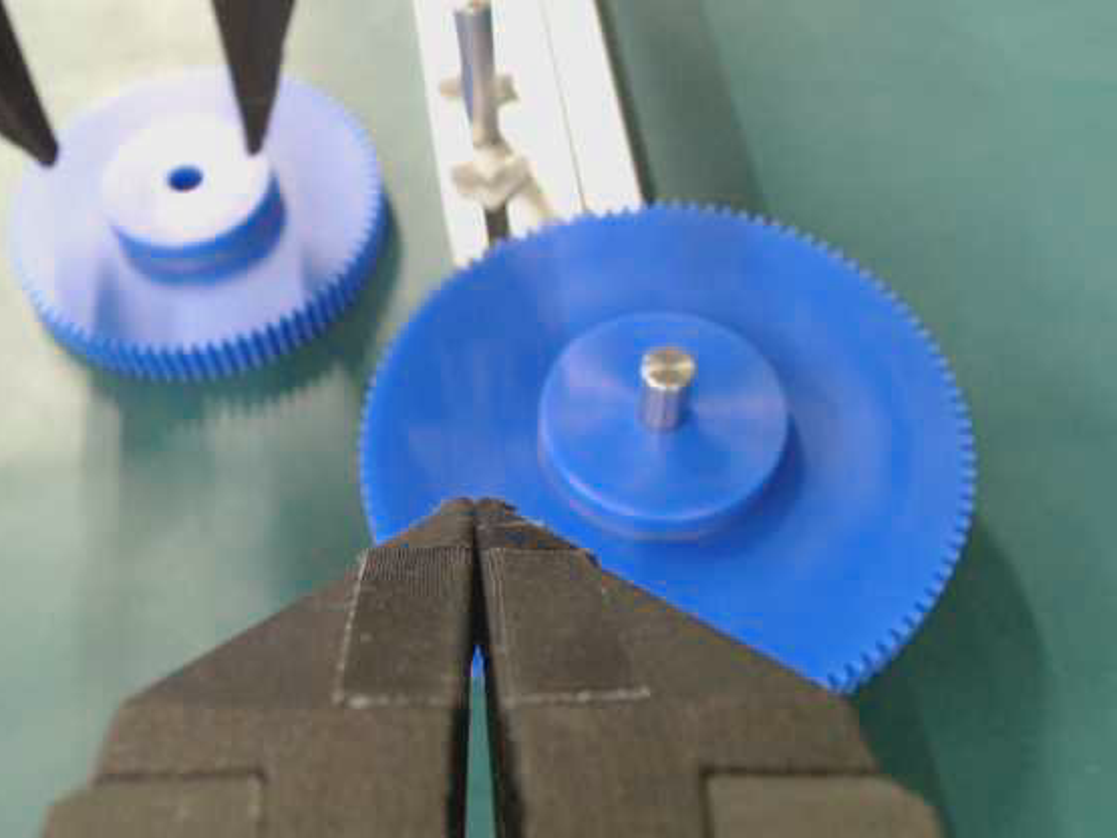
For the small blue plastic gear wheel at <180, 256>, the width is 118 mm.
The camera sees the small blue plastic gear wheel at <180, 256> at a depth of 396 mm.
